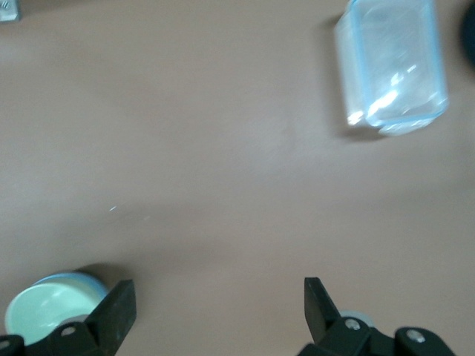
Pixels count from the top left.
offset to the green bowl at (43, 311), gripper frame: 27.4 cm to the left; 16.3 cm down; 23.8 cm forward
